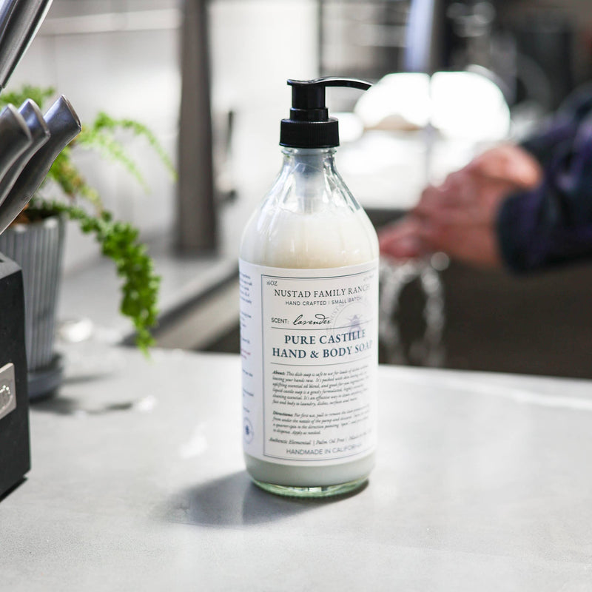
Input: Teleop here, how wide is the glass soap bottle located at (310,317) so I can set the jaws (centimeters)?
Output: ~7.2 cm
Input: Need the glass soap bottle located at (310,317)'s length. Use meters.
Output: ~0.224 m
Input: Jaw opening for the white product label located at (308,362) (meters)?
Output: ~0.072 m
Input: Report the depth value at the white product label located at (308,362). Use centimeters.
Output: ~70.5 cm
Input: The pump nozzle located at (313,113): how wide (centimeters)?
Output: ~3.6 cm
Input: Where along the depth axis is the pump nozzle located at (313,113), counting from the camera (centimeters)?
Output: ~69.3 cm
